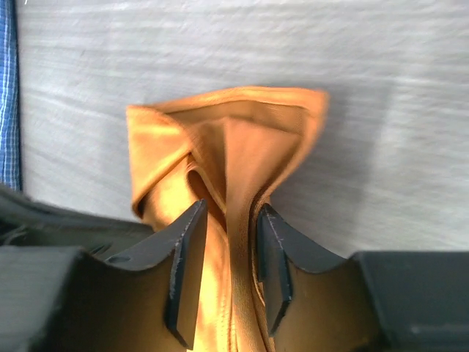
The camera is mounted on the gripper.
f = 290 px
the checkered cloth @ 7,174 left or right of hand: left
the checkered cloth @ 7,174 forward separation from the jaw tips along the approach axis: 133 mm
